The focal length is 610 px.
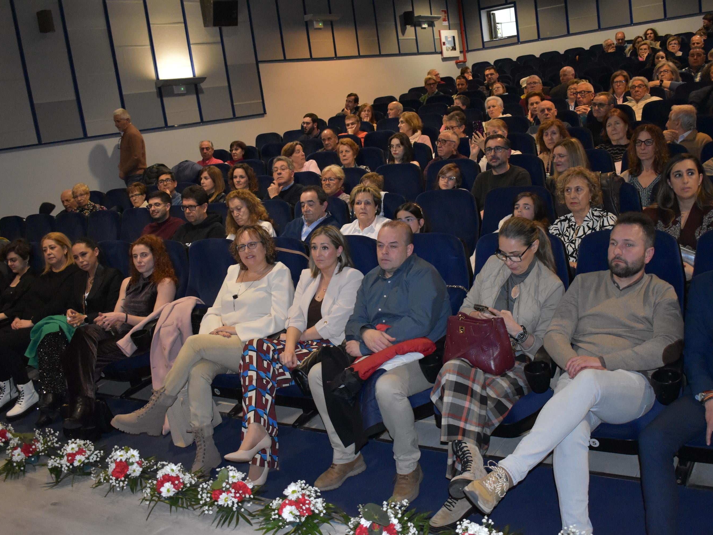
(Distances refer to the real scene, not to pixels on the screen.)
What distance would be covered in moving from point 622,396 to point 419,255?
1.21 meters

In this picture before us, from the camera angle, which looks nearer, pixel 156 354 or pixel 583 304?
pixel 583 304

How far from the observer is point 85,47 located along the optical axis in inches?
322

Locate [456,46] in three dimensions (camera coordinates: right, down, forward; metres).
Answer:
(2.46, -5.41, 14.85)

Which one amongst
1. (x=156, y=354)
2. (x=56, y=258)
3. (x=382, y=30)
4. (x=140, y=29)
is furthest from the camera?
(x=382, y=30)

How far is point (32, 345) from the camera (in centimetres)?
365

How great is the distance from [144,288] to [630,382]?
8.95ft

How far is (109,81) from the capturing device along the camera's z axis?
841 centimetres

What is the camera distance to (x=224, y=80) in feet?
32.2

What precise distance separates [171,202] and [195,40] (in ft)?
15.5

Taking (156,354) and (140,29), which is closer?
(156,354)

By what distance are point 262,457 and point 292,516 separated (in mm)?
537

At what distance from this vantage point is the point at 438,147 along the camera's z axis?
5164 mm

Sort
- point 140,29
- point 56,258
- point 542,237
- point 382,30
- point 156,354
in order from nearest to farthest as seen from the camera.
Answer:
point 542,237
point 156,354
point 56,258
point 140,29
point 382,30

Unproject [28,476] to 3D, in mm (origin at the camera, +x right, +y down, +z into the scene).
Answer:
(-1662, 1059, 3097)

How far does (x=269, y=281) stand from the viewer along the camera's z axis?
3205mm

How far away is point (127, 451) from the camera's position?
285cm

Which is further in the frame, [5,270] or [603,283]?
[5,270]

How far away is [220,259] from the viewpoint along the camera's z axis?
3.61 meters

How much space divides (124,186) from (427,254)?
6.79 metres

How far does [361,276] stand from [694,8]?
12902 millimetres

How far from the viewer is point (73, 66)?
8.07 m

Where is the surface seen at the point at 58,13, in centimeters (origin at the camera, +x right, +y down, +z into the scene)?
(-385, -328, 790)
